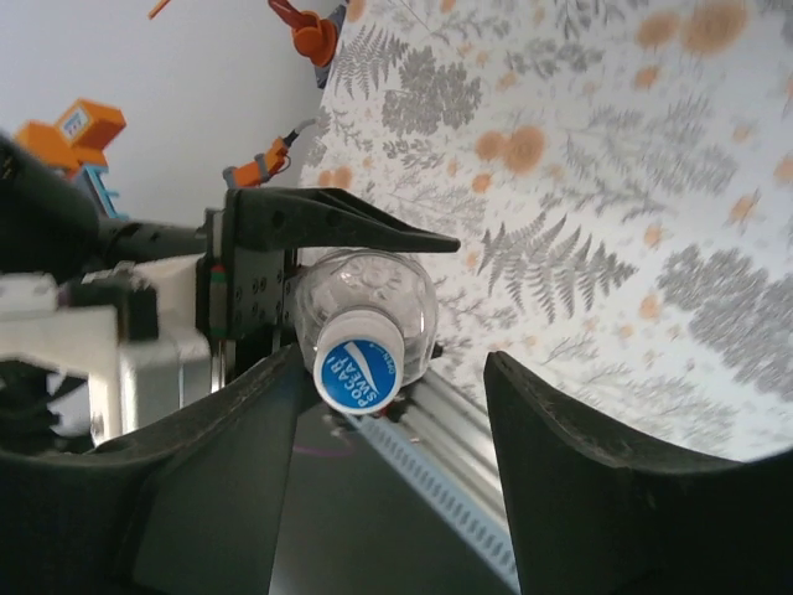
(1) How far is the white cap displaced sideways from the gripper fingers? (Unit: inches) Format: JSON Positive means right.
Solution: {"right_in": -0.4}
